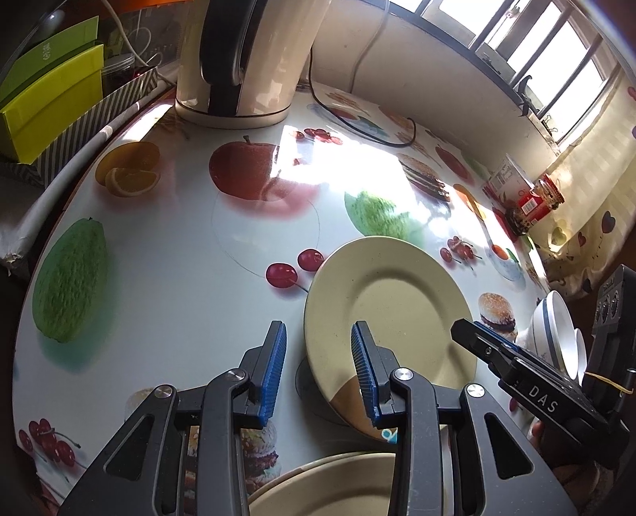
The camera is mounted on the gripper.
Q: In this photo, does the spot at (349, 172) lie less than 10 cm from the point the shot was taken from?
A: no
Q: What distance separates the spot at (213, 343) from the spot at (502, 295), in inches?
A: Somewhere around 12.5 in.
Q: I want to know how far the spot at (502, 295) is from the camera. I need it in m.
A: 0.243 m from the camera.
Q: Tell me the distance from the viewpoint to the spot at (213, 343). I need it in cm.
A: Its depth is about 12.3 cm.
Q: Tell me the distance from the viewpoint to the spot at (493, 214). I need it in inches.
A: It's 13.7 in away.
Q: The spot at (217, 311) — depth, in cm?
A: 13.2 cm.
